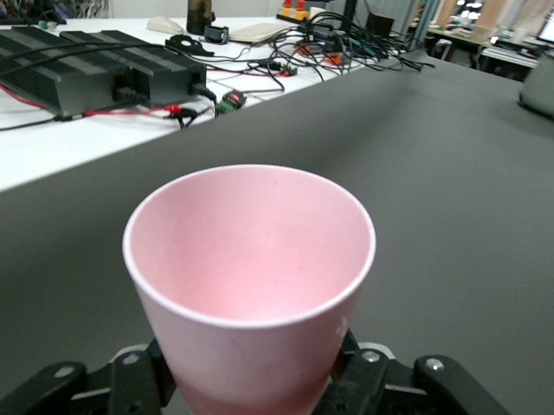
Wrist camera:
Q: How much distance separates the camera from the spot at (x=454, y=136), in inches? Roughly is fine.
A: The camera is 26in from the spot at (x=454, y=136).
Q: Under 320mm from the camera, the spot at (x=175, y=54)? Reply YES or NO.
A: NO.
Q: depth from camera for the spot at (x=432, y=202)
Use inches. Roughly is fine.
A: It's roughly 17in from the lens.
